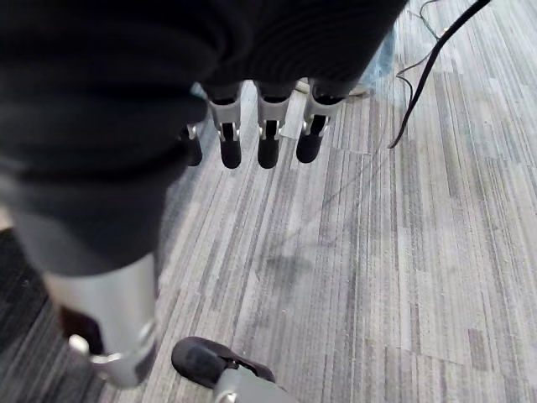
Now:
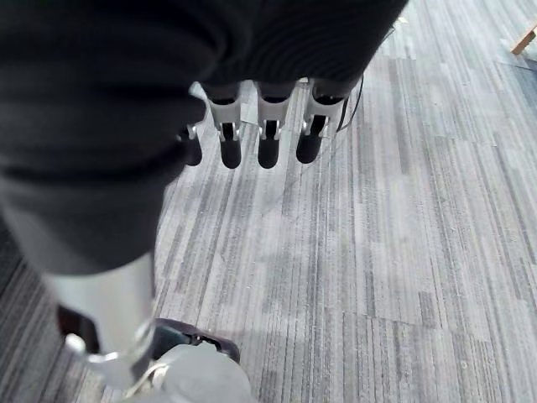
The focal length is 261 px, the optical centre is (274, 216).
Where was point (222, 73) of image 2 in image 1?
on the gripper
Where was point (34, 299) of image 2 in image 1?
out of view
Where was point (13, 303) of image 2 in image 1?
out of view
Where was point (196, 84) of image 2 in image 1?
on the gripper
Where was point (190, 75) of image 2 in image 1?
on the gripper
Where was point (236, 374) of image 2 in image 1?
out of view
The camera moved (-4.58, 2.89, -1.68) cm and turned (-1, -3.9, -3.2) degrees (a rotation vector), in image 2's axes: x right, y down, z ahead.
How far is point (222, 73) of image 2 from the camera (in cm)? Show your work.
Match in image 1: it moves with the camera, so can't triangulate
Depth by eye ≈ 8.2 cm
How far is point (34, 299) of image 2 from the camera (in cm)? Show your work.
Match in image 1: out of view, so can't triangulate
Depth by eye ≈ 55.7 cm
